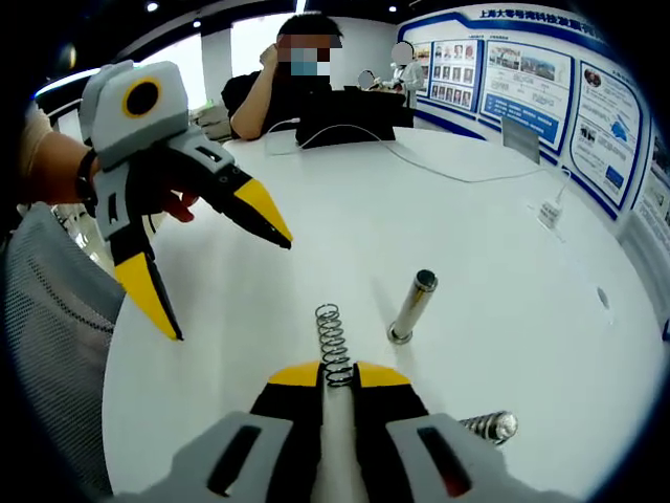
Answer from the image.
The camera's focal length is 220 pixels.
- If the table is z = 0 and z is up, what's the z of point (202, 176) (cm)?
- ~8.5 centimetres.
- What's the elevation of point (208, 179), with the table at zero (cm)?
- ~8.3 centimetres.
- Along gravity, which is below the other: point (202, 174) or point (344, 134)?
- Point (344, 134).
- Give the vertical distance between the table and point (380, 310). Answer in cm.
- ~0.0 centimetres.
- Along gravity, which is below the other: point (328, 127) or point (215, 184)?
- Point (328, 127).
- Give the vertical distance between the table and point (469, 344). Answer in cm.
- ~0.0 centimetres.
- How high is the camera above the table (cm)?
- ~13.1 centimetres.
